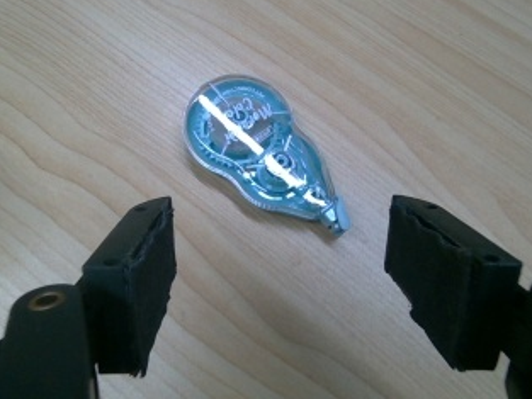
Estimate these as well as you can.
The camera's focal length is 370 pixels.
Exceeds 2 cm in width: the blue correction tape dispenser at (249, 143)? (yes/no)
Yes
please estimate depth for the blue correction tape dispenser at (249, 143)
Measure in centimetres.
About 16.6 cm
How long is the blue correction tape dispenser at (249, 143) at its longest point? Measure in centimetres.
About 8.5 cm
